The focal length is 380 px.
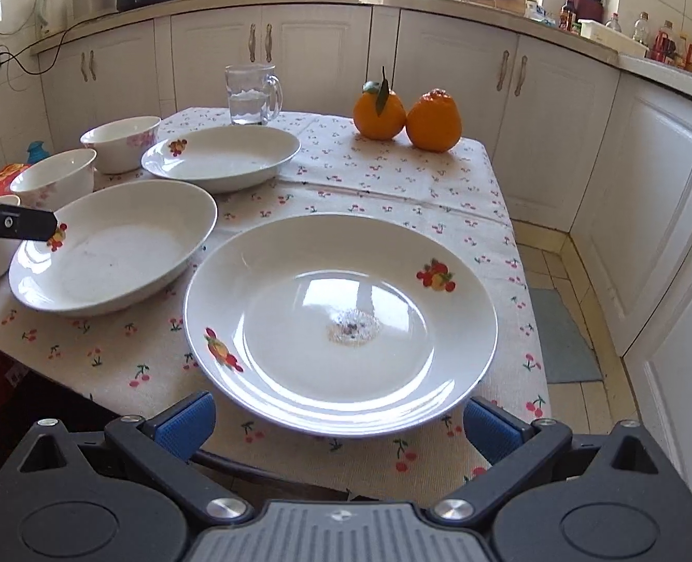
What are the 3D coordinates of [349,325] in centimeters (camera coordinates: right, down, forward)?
(0.2, 2.8, 24.0)

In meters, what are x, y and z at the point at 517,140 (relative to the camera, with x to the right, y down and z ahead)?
(0.584, -0.491, 1.174)

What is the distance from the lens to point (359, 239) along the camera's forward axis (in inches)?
11.31

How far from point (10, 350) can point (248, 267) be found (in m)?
0.192

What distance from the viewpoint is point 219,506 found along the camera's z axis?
0.178 feet

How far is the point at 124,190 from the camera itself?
32.2 centimetres

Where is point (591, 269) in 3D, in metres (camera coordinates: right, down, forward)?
(0.819, -0.053, 1.103)

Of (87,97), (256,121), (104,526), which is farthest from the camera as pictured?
(87,97)

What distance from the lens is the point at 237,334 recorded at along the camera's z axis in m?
0.226

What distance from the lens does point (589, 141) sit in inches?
43.01

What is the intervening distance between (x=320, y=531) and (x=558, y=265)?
151.7 centimetres

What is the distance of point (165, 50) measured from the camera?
1182mm

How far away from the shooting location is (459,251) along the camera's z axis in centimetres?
33.1

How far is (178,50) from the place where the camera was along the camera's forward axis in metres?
1.179

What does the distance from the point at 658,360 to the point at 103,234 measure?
1.044 metres

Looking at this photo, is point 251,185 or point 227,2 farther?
point 227,2

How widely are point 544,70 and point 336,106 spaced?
2.363ft

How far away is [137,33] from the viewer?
113.7cm

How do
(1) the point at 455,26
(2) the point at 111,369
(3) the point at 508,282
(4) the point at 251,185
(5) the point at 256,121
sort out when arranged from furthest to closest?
(1) the point at 455,26, (5) the point at 256,121, (4) the point at 251,185, (3) the point at 508,282, (2) the point at 111,369

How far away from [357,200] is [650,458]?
354mm

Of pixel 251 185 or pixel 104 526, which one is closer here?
pixel 104 526

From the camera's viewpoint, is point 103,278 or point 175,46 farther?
point 175,46

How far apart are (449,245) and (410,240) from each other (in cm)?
7.1
